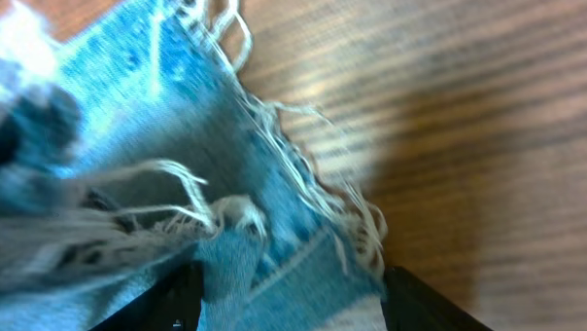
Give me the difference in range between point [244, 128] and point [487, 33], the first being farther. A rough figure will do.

2 centimeters, approximately.

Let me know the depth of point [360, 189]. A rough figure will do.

It's roughly 10 centimeters from the lens.

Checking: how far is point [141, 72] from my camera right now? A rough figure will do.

Approximately 11 centimeters.

